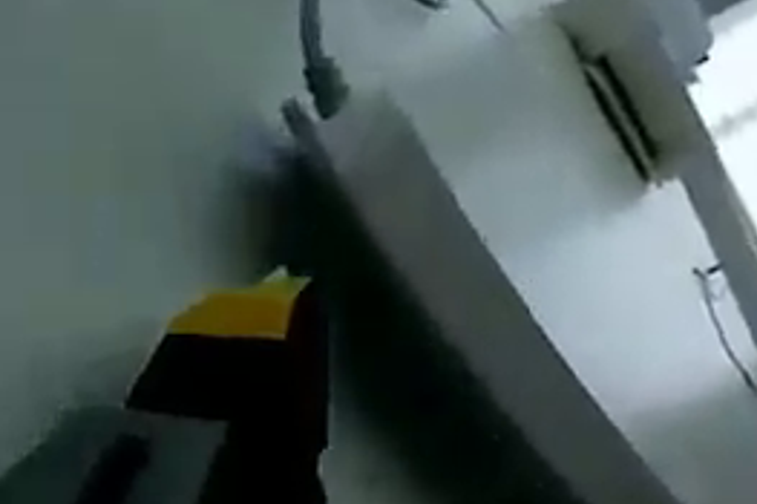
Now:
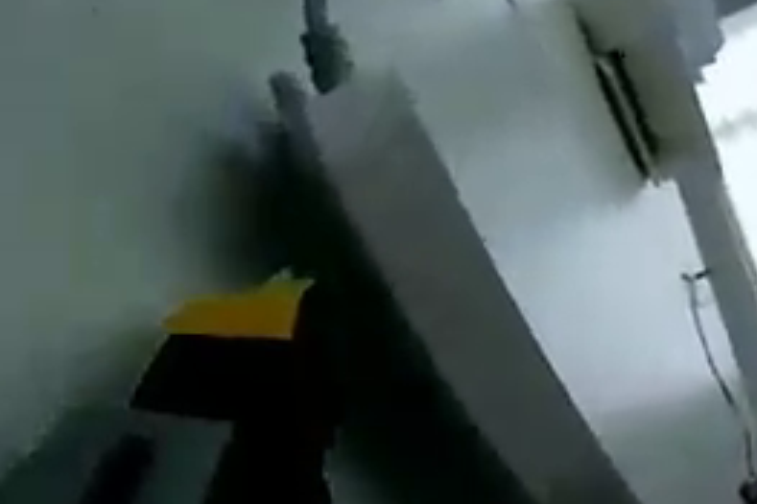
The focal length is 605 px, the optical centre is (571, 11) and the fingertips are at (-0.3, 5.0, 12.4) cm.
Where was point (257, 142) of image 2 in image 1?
[273, 164]
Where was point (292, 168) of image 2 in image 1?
[310, 187]
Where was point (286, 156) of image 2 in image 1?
[304, 177]
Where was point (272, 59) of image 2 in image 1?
[276, 88]
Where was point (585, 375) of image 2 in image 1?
[598, 370]
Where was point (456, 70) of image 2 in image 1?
[447, 90]
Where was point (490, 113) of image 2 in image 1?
[485, 129]
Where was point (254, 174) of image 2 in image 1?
[271, 192]
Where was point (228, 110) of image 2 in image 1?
[240, 137]
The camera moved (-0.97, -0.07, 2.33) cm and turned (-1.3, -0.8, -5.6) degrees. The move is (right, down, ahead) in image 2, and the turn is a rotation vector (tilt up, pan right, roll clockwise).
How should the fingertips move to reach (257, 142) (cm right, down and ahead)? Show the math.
Same point in image 1: (273, 164)
Lens distortion: large, but it has little effect on this depth
Corrected for the turn = (273, 164) rotated by (1.3, 0.8, 5.6) degrees = (272, 120)
Parallax in y = 120 - 142 = -22 px
Pixels from centre = 120 - 11 = 109 px
Depth = (focal length × move down - pixels from centre × move ahead) / parallax = (605 × (-0.07) - 109 × 2.33) / (-22) = (-42.35 - 253.97) / (-22) = -296.32 / (-22) = 13.5 cm
Right of the camera ≈ -7.9 cm
Down from the camera ≈ 3.3 cm
From the fingertips = (right, down, depth) - fingertips = (-7.9, 3.3, 13.5) - (-0.3, 5.0, 12.4) = (-7.6, -1.7, 1.1) cm
Would the fingertips close on that exact spot? no
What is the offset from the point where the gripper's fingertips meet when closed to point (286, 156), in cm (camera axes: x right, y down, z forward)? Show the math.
Same point in image 1: (304, 177)
Lens distortion: large, but it has little effect on this depth
Corrected for the turn = (304, 177) rotated by (1.3, 0.8, 5.6) degrees = (301, 135)
Parallax in y = 135 - 156 = -21 px
Pixels from centre = 135 - 11 = 124 px
Depth = (focal length × move down - pixels from centre × move ahead) / parallax = (605 × (-0.07) - 124 × 2.33) / (-21) = (-42.35 - 288.92) / (-21) = -331.27 / (-21) = 15.8 cm
Right of the camera ≈ -8.3 cm
Down from the camera ≈ 4.2 cm
From the fingertips = (right, down, depth) - fingertips = (-8.3, 4.2, 15.8) - (-0.3, 5.0, 12.4) = (-8.0, -0.8, 3.4) cm
Would the fingertips close on that exact spot? no
